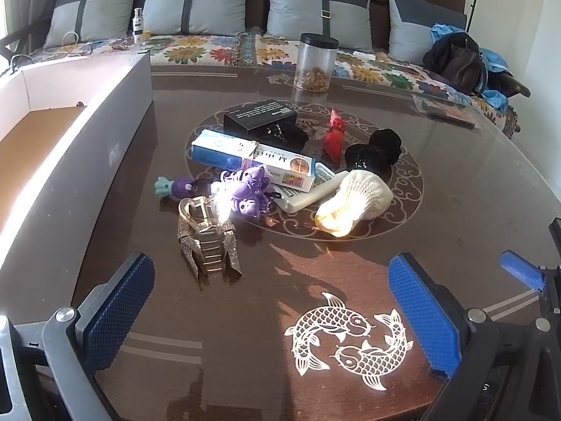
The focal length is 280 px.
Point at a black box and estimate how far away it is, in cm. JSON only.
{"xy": [244, 123], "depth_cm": 38.7}
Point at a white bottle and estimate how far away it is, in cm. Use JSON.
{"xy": [138, 12], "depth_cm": 96.3}
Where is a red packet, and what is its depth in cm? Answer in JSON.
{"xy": [335, 129], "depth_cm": 43.0}
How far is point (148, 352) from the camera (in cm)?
17.6
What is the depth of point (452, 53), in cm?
113.9
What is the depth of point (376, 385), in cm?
16.9
